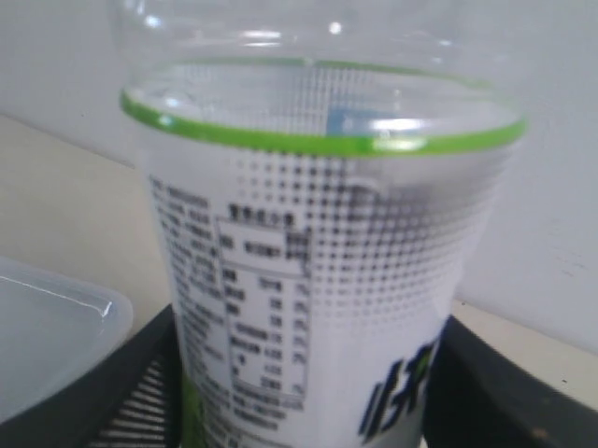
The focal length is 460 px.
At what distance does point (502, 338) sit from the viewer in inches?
10.03

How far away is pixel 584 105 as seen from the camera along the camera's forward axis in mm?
211

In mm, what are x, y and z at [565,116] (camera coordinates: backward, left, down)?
(-217, -125, -41)

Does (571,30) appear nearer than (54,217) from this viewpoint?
Yes

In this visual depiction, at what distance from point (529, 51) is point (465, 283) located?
13.5 cm

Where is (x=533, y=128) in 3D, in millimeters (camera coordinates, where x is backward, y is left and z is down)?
(-229, -116, -38)

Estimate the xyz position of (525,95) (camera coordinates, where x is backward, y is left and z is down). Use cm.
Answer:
(-22.7, -11.1, -5.3)

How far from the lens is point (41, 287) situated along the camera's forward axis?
0.852ft

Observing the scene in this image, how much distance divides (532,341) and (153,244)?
24.2cm

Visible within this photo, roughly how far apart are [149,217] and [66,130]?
0.209 meters

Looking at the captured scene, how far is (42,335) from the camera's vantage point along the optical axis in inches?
8.89

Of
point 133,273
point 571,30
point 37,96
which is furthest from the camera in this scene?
point 37,96

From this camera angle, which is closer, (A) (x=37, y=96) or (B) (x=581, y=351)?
(B) (x=581, y=351)

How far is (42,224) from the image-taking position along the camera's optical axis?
333 mm

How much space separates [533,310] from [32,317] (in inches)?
10.56

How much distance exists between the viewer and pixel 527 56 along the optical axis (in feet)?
0.721

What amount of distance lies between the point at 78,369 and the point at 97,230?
144mm

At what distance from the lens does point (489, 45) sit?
23.4 cm

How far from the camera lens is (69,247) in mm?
307

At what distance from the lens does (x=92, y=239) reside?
1.049 feet

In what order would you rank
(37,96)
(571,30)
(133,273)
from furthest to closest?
1. (37,96)
2. (133,273)
3. (571,30)

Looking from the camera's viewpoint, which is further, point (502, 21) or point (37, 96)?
point (37, 96)

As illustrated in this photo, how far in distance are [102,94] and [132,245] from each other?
0.192 metres
